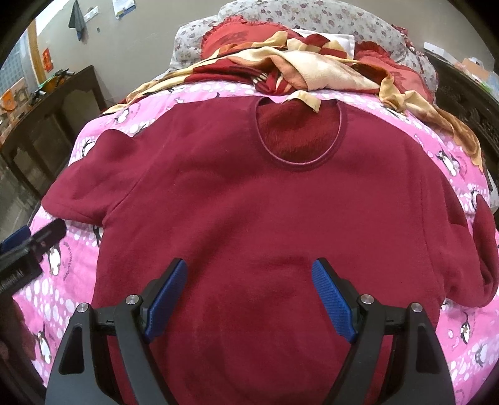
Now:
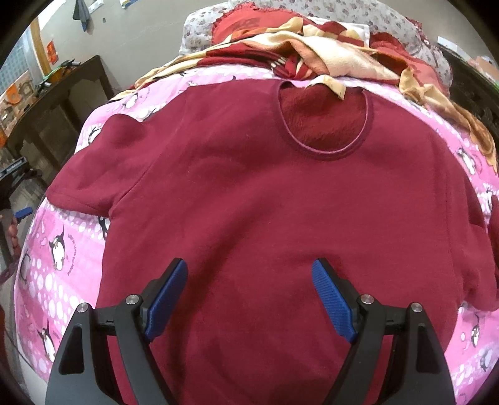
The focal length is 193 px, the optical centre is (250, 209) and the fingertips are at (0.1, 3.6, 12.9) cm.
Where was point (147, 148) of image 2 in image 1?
[137, 162]
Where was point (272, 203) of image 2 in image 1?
[250, 212]
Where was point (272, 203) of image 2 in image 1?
[250, 213]
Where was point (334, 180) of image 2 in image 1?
[307, 189]
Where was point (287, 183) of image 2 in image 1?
[263, 194]
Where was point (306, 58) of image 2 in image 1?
[285, 73]
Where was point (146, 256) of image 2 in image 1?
[136, 262]
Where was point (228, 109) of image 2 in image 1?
[210, 126]
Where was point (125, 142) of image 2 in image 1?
[117, 156]
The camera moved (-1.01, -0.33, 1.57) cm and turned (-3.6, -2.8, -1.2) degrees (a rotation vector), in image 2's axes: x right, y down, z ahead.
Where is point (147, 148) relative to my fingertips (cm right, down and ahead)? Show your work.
Match in image 1: (137, 162)
Lens distortion: too large to triangulate
Depth ≈ 19.1 cm
Right of the camera ≈ -11.8 cm
Down from the camera ≈ -7.0 cm
Offset = (right, down, depth) - fingertips = (-11.8, -7.0, 19.1) - (0.1, 3.6, 12.9) = (-11.9, -10.6, 6.2) cm
Between the fingers? no
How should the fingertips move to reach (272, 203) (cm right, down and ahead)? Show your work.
Match in image 1: (250, 213)
Lens distortion: small
Without the rotation = (250, 213) rotated by (3.6, 2.8, 1.2) degrees = (259, 201)
Disparity in x = 259 - 272 = -13 px
Pixels from centre = 259 - 250 = 9 px
Depth = (focal length * move right - pixels from centre * move ahead) / disparity = (193 * (-1.01) - 9 * 1.57) / (-13) = (-194.93 - 14.13) / (-13) = -209.06 / (-13) = 16.1 cm
Right of the camera = (x - centre x) * depth / focal length = (272 - 250) * 16.1 / 193 = 1.8 cm
Down from the camera = (y - centre y) * depth / focal length = (203 - 209) * 16.1 / 193 = -0.5 cm
Offset = (right, down, depth) - fingertips = (1.8, -0.5, 16.1) - (0.1, 3.6, 12.9) = (1.7, -4.1, 3.2) cm
Between the fingers? no
